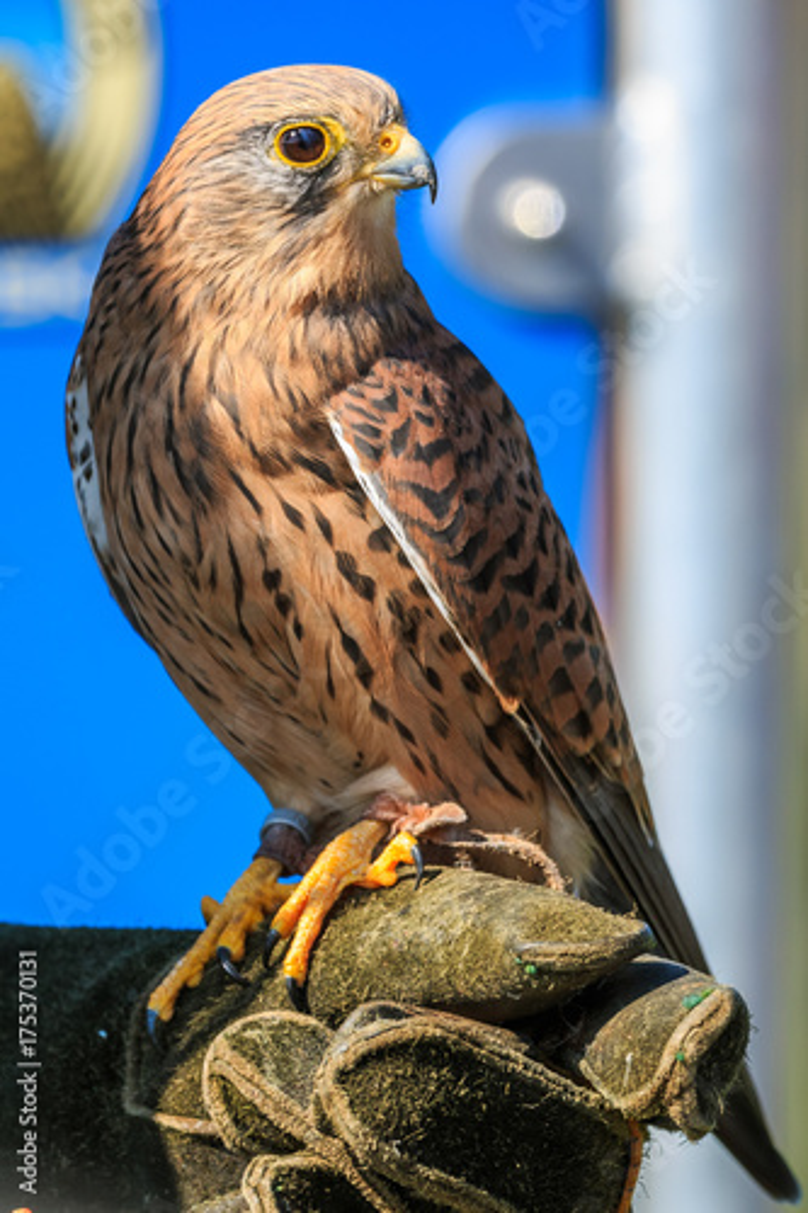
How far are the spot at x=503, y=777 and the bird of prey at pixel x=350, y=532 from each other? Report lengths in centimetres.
The Euclidean distance from the spot at x=503, y=777 to the bird of prey at pixel x=350, y=532 measures 7.4 centimeters.
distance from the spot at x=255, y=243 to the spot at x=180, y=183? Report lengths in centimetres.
Taking depth into account, the spot at x=255, y=243 and the spot at x=180, y=183 are 2.6 centimeters apart.
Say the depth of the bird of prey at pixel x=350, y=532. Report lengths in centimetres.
The bird of prey at pixel x=350, y=532 sits 40.8 centimeters from the camera.
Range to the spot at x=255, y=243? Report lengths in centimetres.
The spot at x=255, y=243 is at a depth of 41.5 centimeters.
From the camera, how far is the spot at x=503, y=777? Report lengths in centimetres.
The photo places the spot at x=503, y=777 at a depth of 43.4 centimeters.
